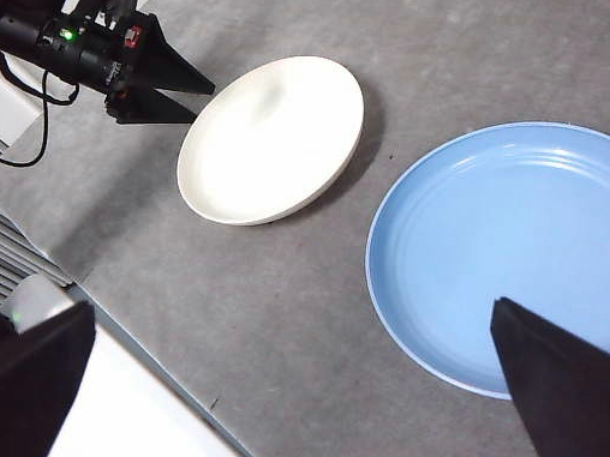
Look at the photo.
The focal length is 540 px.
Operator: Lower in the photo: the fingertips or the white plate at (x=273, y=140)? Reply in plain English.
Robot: In the photo, the fingertips appear lower than the white plate at (x=273, y=140).
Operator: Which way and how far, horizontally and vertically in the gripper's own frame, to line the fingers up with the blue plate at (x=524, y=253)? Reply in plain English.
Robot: To line the gripper up with the blue plate at (x=524, y=253) in its own frame, it should move 15.6 centimetres to the right and 10.3 centimetres down.
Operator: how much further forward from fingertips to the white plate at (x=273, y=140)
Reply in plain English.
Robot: 41.6 centimetres in the pointing direction.
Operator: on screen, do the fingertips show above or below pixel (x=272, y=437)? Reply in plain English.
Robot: In the picture, the fingertips are above pixel (x=272, y=437).
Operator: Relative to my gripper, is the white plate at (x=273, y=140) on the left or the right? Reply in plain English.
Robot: I'd say left.
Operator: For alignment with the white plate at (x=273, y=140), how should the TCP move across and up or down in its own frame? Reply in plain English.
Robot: The gripper should go 2.0 centimetres to the left and 8.1 centimetres down.
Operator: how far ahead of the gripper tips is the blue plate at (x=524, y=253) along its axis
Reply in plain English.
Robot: 22.2 centimetres from the fingertips.
